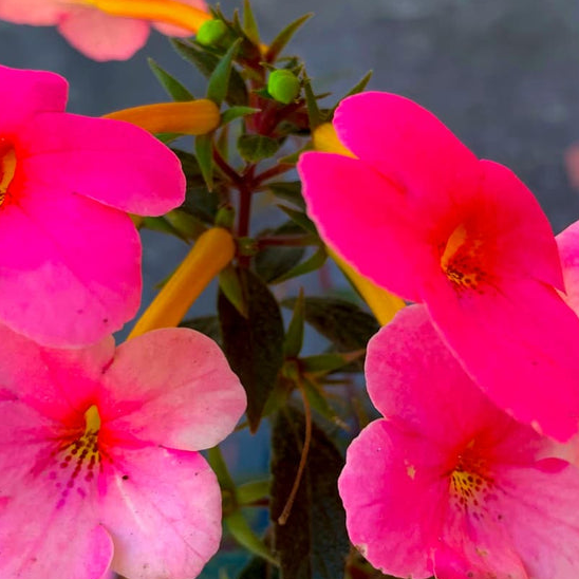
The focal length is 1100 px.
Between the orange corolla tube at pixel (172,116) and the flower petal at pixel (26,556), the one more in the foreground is the flower petal.
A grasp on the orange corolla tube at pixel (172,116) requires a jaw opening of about 0.4 cm.
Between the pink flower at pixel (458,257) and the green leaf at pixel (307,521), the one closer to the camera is the pink flower.
